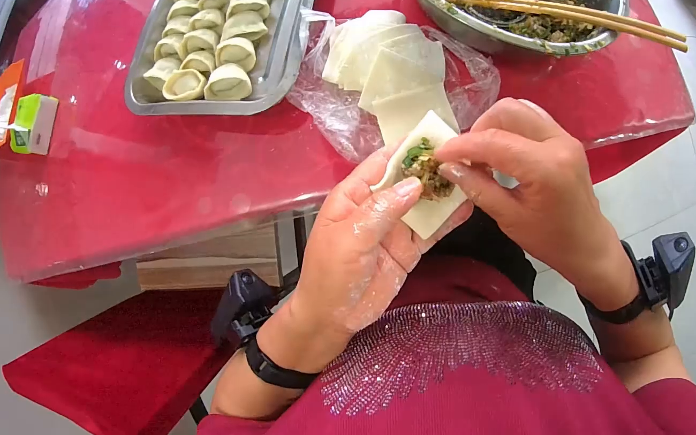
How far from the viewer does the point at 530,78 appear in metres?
0.260

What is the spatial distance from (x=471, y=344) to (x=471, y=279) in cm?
16.3

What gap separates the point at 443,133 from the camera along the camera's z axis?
191 millimetres

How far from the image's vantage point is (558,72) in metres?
0.254

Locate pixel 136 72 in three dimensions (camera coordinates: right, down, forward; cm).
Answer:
(-24.0, -15.6, 28.5)

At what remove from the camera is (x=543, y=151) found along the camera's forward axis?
5.22 inches

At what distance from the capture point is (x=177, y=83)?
0.926ft

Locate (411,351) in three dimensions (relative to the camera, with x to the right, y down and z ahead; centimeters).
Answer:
(4.1, 8.9, 20.3)

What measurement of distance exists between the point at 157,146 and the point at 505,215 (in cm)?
34.1

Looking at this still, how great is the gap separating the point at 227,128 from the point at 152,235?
0.146 meters

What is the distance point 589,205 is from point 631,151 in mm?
479

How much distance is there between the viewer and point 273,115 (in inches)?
11.53

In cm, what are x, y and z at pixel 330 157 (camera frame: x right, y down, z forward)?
(-1.6, -5.3, 28.7)

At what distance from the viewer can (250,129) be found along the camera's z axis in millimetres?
295

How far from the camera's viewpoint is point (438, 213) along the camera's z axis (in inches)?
7.79

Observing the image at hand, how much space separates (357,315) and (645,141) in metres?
0.573

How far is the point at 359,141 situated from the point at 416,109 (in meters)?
0.054

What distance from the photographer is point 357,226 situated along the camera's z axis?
0.553 ft
